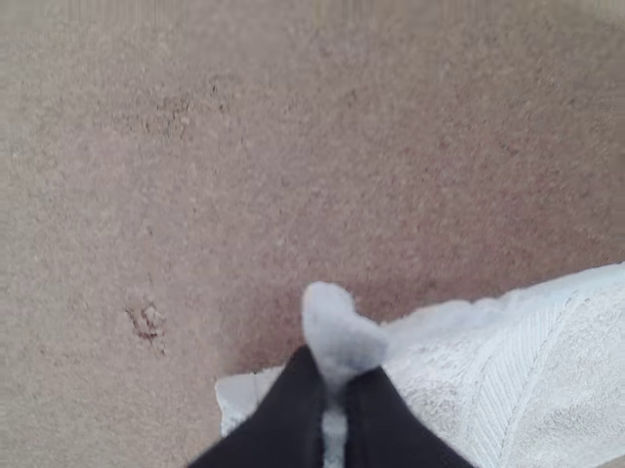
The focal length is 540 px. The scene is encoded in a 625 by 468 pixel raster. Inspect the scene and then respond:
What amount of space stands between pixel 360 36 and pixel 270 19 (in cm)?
3.2

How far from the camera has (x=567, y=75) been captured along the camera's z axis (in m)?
0.185

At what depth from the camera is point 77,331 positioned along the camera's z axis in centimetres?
17.7

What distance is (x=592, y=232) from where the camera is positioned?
0.641ft

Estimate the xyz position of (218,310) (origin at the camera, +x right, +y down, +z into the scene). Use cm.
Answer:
(-4.1, 2.3, 18.2)

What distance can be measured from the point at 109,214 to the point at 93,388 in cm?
6.8

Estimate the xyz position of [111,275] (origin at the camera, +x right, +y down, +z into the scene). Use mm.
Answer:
(-79, 11, 176)

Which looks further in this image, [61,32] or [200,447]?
[200,447]

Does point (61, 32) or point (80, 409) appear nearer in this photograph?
point (61, 32)

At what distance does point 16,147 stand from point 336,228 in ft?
0.411

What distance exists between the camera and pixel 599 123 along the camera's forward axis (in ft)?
0.621

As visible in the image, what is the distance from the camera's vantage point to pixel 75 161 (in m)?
0.168

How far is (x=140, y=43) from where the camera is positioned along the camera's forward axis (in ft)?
0.539

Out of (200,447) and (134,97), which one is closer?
(134,97)

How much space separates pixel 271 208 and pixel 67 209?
0.075m

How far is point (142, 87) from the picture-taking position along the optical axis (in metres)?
0.167

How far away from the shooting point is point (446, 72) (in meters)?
0.179

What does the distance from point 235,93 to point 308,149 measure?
3.1 centimetres

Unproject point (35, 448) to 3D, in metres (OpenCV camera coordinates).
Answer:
(-0.131, 0.089, 0.181)

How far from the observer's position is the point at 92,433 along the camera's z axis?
0.601 feet

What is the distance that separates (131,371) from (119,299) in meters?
0.028
